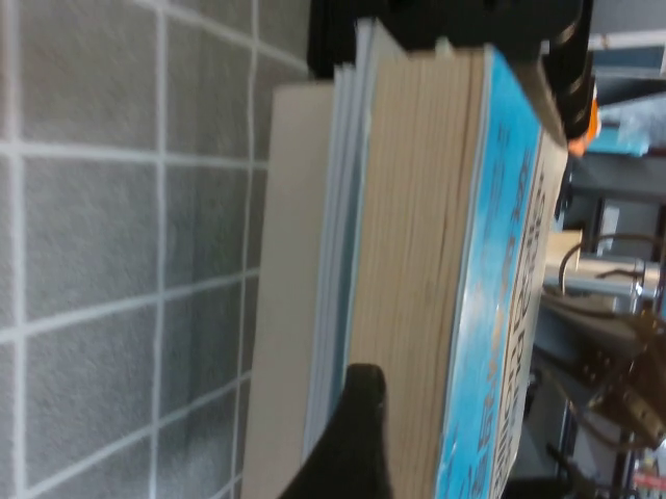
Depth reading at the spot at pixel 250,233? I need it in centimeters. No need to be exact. 23 cm, roughly.
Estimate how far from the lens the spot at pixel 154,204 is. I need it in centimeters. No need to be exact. 18 cm, roughly.
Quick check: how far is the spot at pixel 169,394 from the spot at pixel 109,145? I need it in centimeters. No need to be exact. 8 cm or so.
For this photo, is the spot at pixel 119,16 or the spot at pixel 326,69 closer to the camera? the spot at pixel 119,16
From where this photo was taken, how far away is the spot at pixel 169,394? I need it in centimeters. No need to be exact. That's 20 cm.
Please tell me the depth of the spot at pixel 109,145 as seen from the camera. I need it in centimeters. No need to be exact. It's about 16 cm away.
